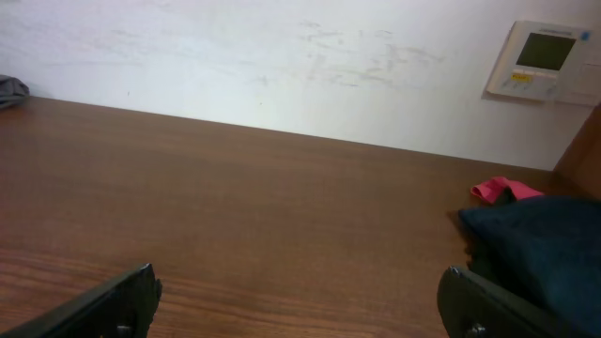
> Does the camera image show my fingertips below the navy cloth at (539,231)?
yes
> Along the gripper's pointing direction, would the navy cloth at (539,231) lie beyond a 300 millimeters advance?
no
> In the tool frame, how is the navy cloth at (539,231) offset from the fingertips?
284 millimeters right, 145 millimeters down and 224 millimeters forward
